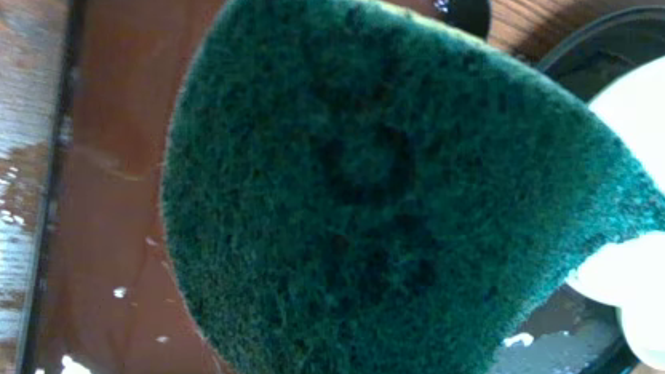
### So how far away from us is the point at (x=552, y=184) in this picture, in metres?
0.064m

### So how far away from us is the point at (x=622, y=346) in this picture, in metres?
0.501m

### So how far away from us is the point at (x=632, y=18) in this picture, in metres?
0.350m

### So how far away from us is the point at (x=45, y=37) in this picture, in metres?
0.220m

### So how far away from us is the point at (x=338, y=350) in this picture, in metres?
0.065m

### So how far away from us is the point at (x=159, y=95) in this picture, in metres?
0.243m

